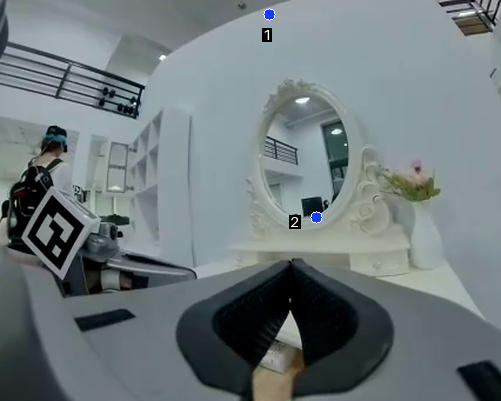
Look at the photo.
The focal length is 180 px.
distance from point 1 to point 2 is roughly 1.449 meters
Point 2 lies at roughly 0.662 meters from the camera.
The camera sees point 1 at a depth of 0.889 meters.
